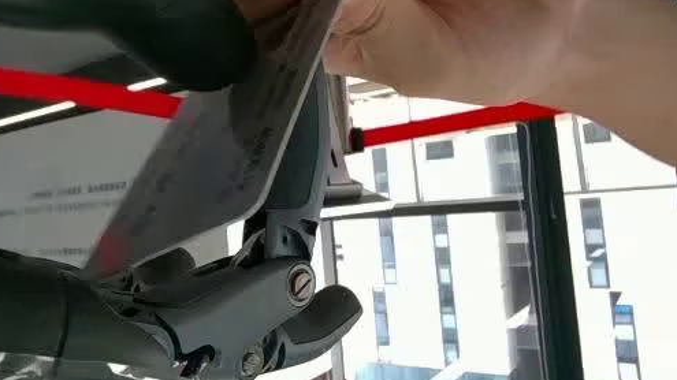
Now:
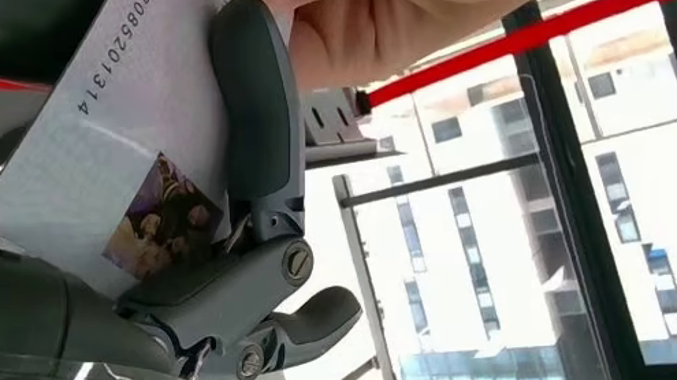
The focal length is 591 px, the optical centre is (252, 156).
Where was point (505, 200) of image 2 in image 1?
[485, 229]
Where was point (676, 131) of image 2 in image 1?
[660, 195]
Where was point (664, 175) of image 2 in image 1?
[640, 230]
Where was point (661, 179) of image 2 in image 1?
[637, 234]
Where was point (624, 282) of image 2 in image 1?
[585, 327]
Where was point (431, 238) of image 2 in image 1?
[406, 253]
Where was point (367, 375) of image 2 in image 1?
out of view
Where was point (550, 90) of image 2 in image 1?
[543, 138]
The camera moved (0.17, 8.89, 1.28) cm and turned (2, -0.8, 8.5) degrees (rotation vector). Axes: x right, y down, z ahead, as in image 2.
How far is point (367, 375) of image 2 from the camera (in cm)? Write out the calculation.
Match in image 1: out of view, so can't triangulate
Estimated depth ~ 363.2 cm
